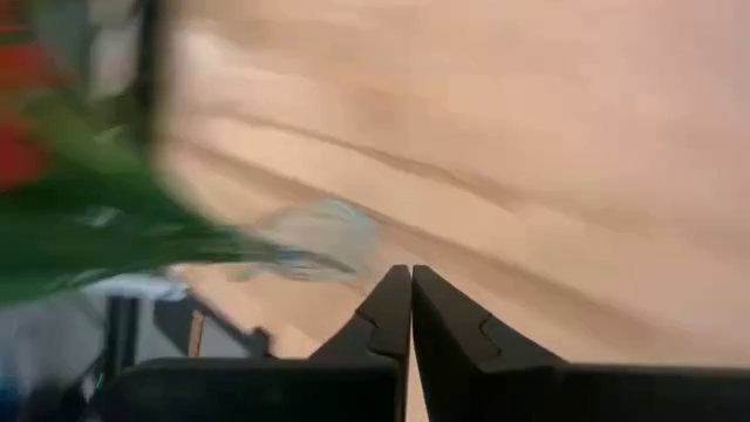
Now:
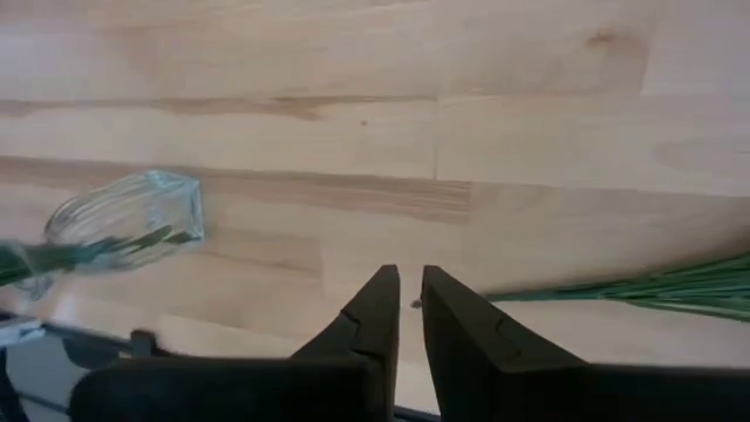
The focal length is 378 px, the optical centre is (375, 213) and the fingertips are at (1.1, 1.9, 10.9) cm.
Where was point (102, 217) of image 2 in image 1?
[297, 228]
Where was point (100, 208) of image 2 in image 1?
[300, 220]
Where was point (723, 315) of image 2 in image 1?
out of view
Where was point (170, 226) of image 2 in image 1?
[339, 254]
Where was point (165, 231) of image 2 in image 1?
[336, 257]
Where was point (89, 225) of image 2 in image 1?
[286, 230]
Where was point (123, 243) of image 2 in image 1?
[309, 257]
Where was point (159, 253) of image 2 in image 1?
[322, 276]
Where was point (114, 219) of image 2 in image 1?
[304, 233]
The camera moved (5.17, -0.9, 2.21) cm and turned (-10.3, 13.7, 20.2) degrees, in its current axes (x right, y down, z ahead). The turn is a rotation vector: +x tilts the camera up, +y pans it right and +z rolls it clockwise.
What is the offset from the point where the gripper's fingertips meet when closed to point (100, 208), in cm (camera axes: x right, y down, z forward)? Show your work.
Same point in image 1: (300, 220)
Lens distortion: small
Corrected for the turn = (300, 220) rotated by (10.3, -13.7, -20.2) degrees = (196, 195)
Disparity in x = 196 − 100 = 96 px
Pixels from centre = 196 − 375 = -179 px
Depth = (focal length × move right − pixels from centre × move ahead) / disparity = (378 × 5.17 − (-179) × 2.21) / 96 = (1954.26 − (-395.59)) / 96 = 2349.85 / 96 = 24.5 cm
Right of the camera ≈ -18.1 cm
Down from the camera ≈ -0.3 cm
Offset = (right, down, depth) − fingertips = (-18.1, -0.3, 24.5) − (1.1, 1.9, 10.9) = (-19.2, -2.2, 13.6) cm
Between the fingers? no
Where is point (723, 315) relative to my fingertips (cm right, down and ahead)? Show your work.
Same point in image 1: out of view, so can't triangulate
Depth by eye ≈ 19.4 cm
Right of the camera ≈ 18.1 cm
Down from the camera ≈ 5.3 cm
Offset = (right, down, depth) − fingertips = (18.1, 5.3, 19.4) − (1.1, 1.9, 10.9) = (17.0, 3.4, 8.5) cm
Between the fingers? no
